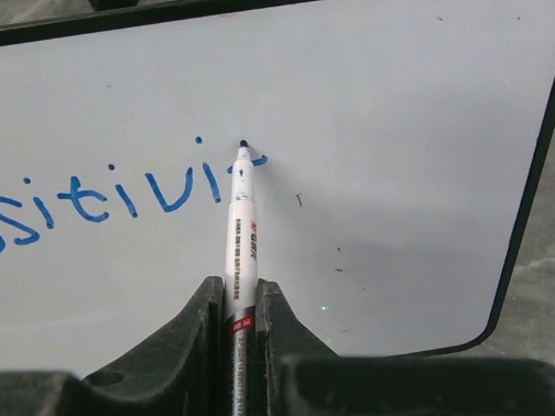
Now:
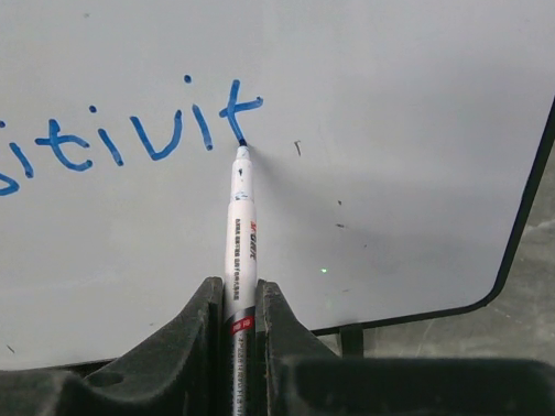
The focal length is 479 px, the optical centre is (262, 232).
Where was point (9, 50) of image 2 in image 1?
[38, 116]
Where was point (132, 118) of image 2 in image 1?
[147, 174]
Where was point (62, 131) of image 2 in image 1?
[82, 187]
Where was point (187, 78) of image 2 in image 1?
[198, 139]
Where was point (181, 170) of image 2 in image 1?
[190, 220]
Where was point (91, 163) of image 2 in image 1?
[108, 215]
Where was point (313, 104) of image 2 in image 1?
[313, 161]
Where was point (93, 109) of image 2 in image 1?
[111, 167]
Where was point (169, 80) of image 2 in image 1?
[181, 141]
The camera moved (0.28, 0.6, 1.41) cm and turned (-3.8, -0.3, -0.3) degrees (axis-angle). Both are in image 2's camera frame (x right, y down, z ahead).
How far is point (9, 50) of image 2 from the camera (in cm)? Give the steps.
In image 1: (38, 116)
Lens distortion: small
With the camera's turn undone = (38, 116) rotated by (3.8, 0.3, 0.3) degrees = (38, 81)
Disparity in y = 81 - 50 = 31 px
Pixels from centre = 81 - 232 = -151 px
Depth = (focal length * move down - pixels from centre * move ahead) / disparity = (479 * 0.6 - (-151) * 1.41) / 31 = (287.4 - (-212.91)) / 31 = 500.31 / 31 = 16.1 cm
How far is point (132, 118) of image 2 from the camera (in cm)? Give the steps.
In image 1: (147, 174)
Lens distortion: small
With the camera's turn undone = (147, 174) rotated by (3.8, 0.3, 0.3) degrees = (149, 141)
Disparity in y = 141 - 118 = 23 px
Pixels from centre = 141 - 232 = -91 px
Depth = (focal length * move down - pixels from centre * move ahead) / disparity = (479 * 0.6 - (-91) * 1.41) / 23 = (287.4 - (-128.31)) / 23 = 415.71 / 23 = 18.1 cm
